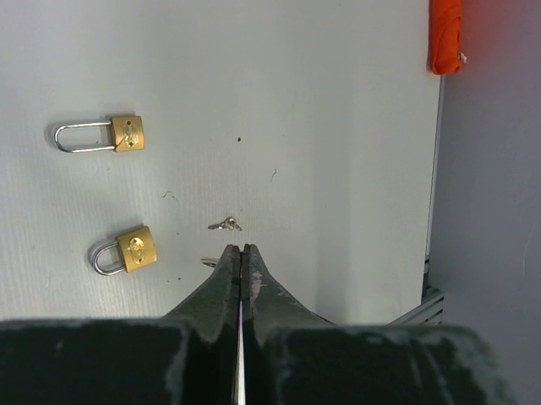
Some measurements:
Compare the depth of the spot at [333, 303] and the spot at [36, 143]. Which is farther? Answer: the spot at [333, 303]
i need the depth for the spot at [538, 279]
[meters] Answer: 0.667 m
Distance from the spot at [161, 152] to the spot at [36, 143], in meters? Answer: 0.106 m
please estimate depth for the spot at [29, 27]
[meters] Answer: 0.261 m
